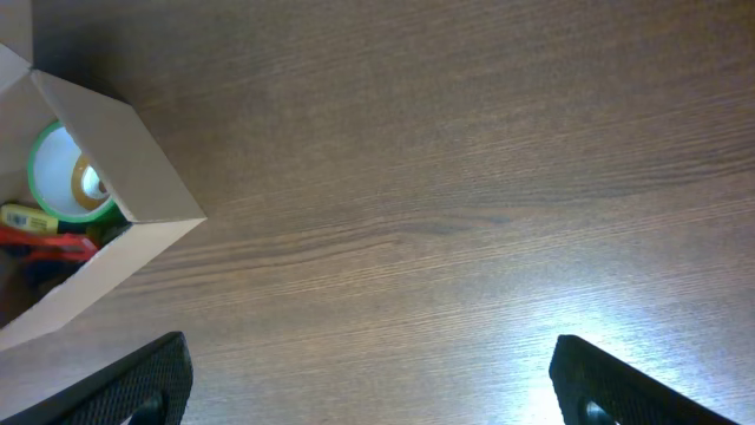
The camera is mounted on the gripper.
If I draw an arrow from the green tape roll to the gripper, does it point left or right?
right

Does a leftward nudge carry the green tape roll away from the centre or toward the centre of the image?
away from the centre

